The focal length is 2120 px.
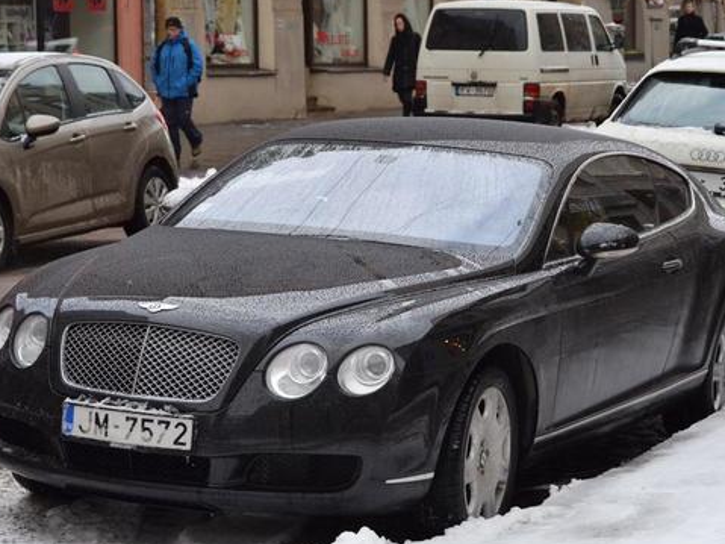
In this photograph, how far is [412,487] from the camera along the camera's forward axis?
21.7 feet

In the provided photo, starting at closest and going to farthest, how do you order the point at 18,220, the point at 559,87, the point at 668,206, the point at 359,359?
the point at 359,359
the point at 668,206
the point at 18,220
the point at 559,87

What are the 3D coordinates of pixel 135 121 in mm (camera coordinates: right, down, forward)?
(-1749, -1154, 16319)

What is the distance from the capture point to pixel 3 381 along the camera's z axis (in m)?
7.00

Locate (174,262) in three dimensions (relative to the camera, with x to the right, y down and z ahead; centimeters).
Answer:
(-64, -3, 721)

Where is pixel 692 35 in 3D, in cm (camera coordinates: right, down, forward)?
(535, -383, 3435)

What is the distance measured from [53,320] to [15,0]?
2115cm

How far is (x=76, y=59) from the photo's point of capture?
1606cm

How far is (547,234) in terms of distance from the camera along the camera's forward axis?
7658 millimetres

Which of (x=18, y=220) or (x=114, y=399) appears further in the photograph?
(x=18, y=220)

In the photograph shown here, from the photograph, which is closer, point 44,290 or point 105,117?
point 44,290

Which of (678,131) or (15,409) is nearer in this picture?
(15,409)

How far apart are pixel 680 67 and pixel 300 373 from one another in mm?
6553

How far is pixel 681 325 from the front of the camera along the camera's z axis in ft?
28.1

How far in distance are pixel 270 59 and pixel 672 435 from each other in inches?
956

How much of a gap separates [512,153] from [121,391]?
2.09m

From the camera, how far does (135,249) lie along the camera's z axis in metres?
7.54

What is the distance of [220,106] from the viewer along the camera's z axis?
3123 centimetres

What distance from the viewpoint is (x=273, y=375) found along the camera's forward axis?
654 centimetres

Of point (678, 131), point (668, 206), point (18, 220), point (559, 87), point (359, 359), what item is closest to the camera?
point (359, 359)

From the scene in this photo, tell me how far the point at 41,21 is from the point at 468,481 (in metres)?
21.6

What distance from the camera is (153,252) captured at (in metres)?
7.44

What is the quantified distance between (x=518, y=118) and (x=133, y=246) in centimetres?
2140
